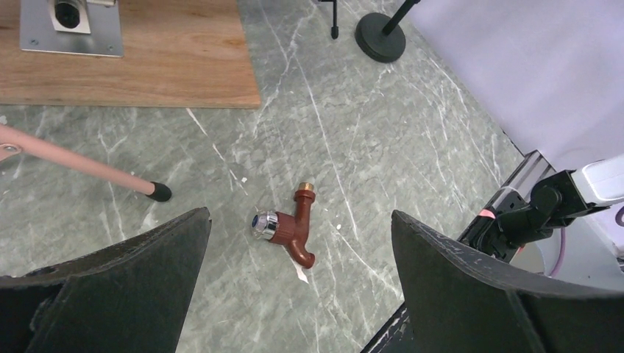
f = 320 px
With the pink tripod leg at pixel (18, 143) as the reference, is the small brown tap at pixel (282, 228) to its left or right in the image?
right
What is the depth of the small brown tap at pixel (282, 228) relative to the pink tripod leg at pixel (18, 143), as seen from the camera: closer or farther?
farther
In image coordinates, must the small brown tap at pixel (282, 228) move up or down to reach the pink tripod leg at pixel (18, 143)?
up
